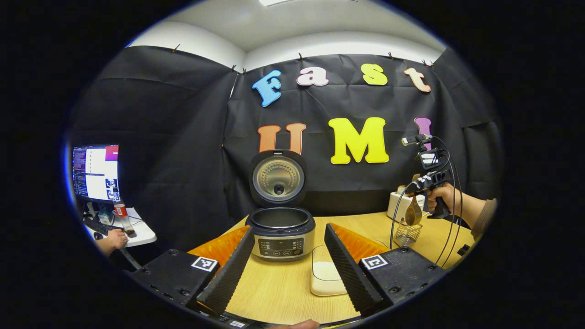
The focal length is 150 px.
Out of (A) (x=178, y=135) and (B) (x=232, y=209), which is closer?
(A) (x=178, y=135)

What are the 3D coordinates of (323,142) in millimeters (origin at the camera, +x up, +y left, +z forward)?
(148, -179, 792)

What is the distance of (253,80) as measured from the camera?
0.979 meters

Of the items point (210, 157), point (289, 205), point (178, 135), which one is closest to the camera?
point (289, 205)

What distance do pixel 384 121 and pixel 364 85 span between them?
0.302 metres

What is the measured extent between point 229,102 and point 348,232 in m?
1.206

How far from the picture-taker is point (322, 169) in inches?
31.04

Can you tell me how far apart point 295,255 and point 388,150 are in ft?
2.375

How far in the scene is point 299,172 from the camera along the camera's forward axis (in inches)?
20.42

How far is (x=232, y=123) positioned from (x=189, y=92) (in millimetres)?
442

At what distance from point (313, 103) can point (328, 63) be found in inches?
16.98

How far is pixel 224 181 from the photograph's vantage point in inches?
36.53

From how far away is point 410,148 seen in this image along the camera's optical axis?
0.609 m

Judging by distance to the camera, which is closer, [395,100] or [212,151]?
[395,100]

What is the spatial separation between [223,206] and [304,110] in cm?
91.5

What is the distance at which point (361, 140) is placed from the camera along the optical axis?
2.346ft

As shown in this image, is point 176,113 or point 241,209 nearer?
point 176,113

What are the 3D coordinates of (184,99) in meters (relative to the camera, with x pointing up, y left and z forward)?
(0.505, 0.711, 0.669)

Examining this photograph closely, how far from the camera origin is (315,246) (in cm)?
43.8

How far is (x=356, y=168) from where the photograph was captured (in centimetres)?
73.0

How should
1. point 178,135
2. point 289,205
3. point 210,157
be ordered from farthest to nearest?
point 210,157, point 178,135, point 289,205

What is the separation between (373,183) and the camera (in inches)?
27.55

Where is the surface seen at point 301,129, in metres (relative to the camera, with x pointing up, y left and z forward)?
(0.248, -0.059, 0.840)
